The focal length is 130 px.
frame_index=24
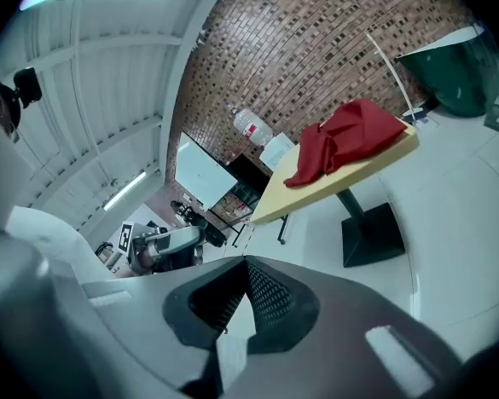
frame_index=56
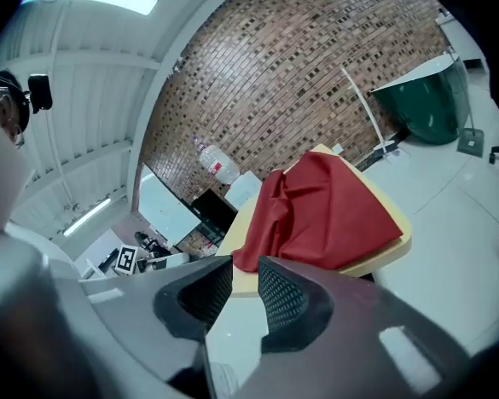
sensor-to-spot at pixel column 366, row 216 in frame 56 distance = 14.0 cm
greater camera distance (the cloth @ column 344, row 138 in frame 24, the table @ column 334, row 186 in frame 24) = the cloth
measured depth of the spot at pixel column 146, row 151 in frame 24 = 251.7 cm
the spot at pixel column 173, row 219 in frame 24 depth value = 505.4 cm
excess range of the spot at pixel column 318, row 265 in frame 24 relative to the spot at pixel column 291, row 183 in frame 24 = 46.9 cm
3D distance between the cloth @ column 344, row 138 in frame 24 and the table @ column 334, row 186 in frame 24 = 18.6 cm
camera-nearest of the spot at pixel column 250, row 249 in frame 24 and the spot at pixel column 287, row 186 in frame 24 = the spot at pixel column 287, row 186 in frame 24
